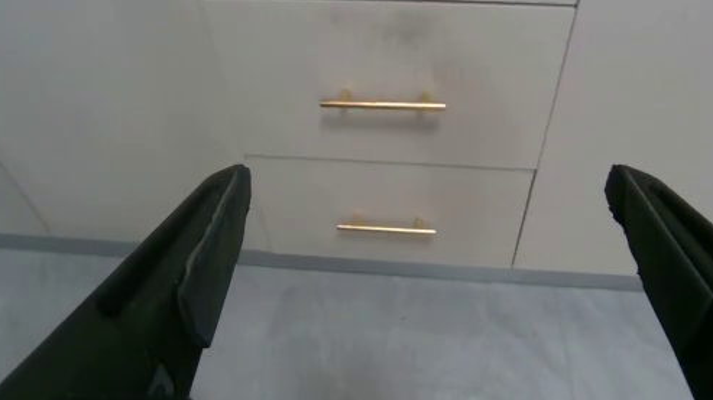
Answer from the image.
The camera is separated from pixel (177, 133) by 0.66 m.
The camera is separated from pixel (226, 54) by 0.56 m.
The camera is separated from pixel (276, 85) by 0.59 m.
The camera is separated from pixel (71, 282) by 0.93 m.
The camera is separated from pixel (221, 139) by 0.65 m.
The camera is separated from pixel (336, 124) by 0.62 m.
